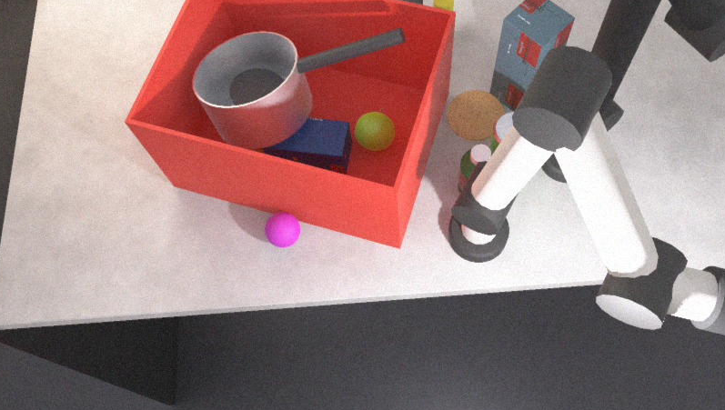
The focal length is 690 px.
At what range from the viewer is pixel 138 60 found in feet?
4.192

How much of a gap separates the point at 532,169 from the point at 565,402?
4.278 ft

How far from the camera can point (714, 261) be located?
105.7cm

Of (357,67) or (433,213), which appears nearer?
(433,213)

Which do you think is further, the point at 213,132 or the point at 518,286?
the point at 213,132

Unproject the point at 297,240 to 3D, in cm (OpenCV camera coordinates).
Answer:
(-10.6, 5.8, 111.7)

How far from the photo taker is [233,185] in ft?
3.502

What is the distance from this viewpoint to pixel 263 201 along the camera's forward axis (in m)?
1.094

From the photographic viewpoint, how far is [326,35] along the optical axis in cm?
114.7

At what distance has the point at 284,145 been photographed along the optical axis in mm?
1102

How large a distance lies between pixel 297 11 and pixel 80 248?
1.736 ft

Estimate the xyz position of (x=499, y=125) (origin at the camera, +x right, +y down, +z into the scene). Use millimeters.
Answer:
(206, -120, 1036)

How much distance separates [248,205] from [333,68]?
0.297m

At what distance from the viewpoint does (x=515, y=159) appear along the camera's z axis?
2.527 feet

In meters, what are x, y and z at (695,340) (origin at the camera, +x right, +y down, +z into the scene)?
(0.934, 0.380, 1.933)

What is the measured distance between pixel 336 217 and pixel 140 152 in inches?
15.42

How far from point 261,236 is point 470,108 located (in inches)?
16.44

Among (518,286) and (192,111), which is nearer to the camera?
(518,286)

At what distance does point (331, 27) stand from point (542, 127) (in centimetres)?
55.3

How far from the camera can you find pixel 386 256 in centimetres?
109.5

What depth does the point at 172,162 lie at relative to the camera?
105.9 cm
